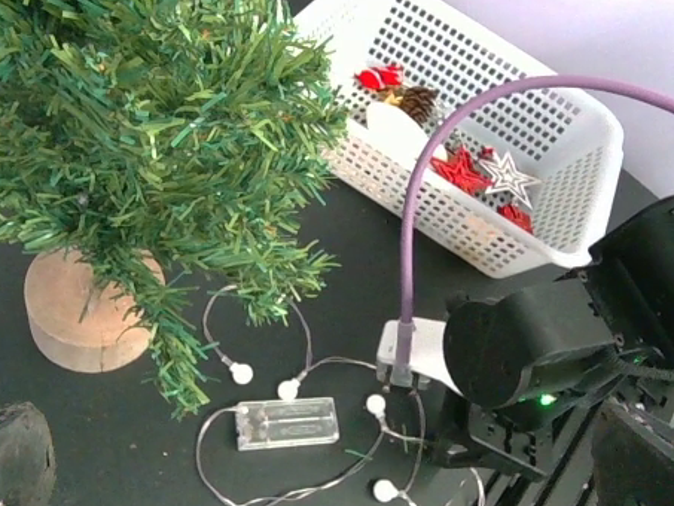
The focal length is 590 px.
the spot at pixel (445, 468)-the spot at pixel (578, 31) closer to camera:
The spot at pixel (445, 468).
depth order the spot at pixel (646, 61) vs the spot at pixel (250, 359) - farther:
The spot at pixel (646, 61).
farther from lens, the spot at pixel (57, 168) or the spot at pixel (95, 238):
The spot at pixel (95, 238).
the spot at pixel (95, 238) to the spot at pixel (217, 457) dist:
20 cm.
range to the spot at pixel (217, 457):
43 cm.
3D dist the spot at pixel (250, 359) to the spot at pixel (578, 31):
66 cm.
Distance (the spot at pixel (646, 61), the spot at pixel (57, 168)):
77 cm.
